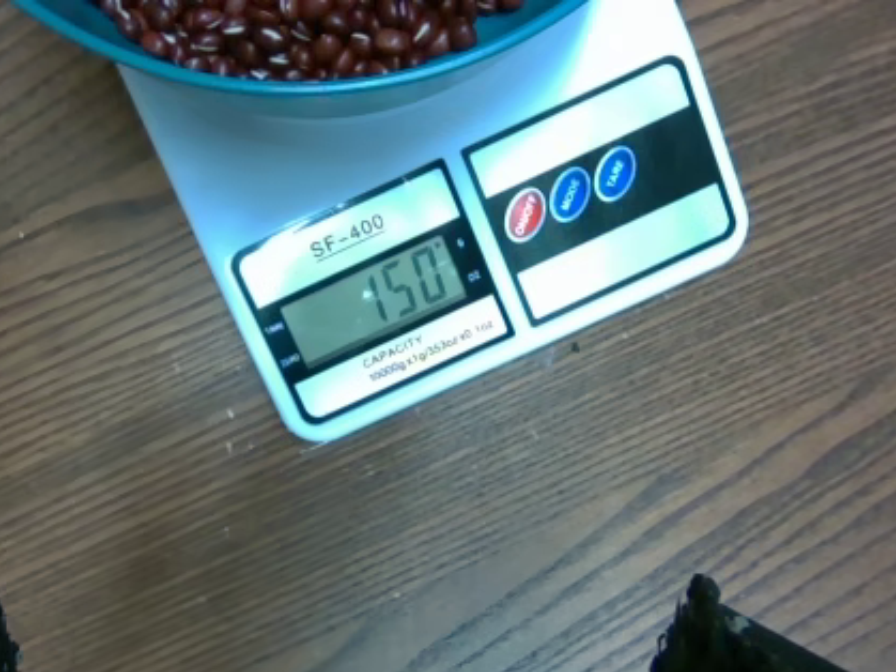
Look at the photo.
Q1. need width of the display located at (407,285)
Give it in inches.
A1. roughly 0.8 inches

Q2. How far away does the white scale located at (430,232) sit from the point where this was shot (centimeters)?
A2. roughly 20.3 centimeters

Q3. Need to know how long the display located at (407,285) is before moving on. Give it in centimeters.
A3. roughly 5.2 centimeters

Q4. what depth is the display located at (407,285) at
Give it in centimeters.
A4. roughly 20.6 centimeters

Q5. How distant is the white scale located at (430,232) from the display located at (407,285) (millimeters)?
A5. roughly 17 millimeters

